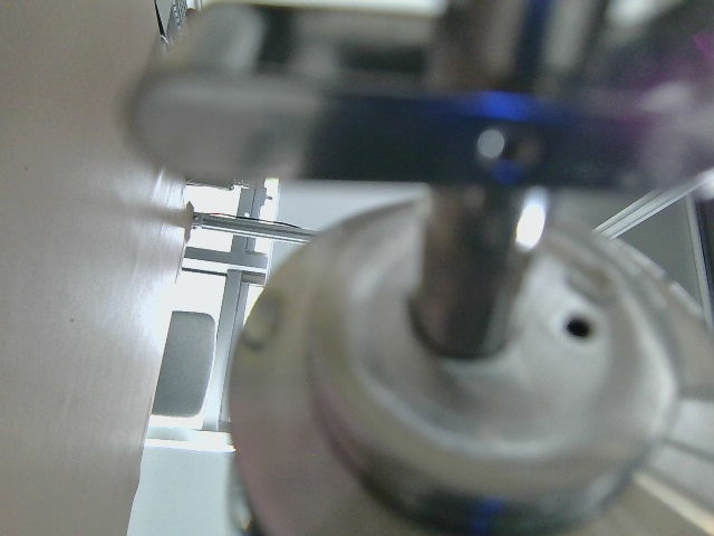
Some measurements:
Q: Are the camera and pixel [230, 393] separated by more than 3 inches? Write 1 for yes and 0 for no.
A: 1
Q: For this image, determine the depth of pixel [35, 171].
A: 15.9 inches, roughly.
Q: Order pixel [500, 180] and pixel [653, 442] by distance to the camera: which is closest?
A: Pixel [500, 180].
